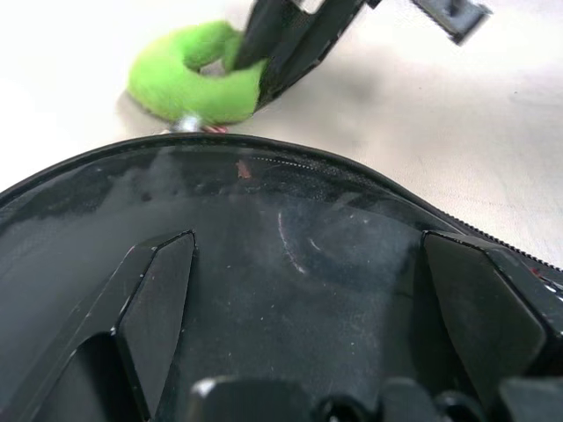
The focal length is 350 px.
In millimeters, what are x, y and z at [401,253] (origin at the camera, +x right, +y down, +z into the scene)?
(36, 13, 104)

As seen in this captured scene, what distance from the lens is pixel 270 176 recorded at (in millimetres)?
120

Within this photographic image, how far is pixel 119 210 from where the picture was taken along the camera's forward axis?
113 millimetres

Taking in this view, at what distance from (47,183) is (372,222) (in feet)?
0.354

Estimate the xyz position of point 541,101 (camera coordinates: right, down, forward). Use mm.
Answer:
(133, -57, 177)

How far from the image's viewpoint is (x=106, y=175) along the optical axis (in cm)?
11.8

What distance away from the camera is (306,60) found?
143mm

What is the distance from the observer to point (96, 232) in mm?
109

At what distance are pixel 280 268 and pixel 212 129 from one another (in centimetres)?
7.9

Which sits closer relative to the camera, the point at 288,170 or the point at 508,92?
the point at 288,170

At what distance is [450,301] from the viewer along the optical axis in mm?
88

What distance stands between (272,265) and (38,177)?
8.3 cm

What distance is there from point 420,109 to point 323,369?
0.135 m

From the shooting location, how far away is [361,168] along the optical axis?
118 mm

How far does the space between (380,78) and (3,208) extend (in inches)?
6.80

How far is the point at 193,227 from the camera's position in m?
0.111

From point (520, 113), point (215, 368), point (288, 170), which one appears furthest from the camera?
point (520, 113)

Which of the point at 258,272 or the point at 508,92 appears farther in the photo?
the point at 508,92

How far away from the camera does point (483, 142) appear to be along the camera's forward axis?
0.521 feet

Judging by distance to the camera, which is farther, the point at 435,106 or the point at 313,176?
the point at 435,106

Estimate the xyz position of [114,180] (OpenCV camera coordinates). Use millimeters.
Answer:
(-57, -11, 117)

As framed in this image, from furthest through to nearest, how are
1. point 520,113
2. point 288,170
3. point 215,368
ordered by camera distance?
point 520,113
point 288,170
point 215,368

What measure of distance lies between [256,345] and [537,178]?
0.138 meters
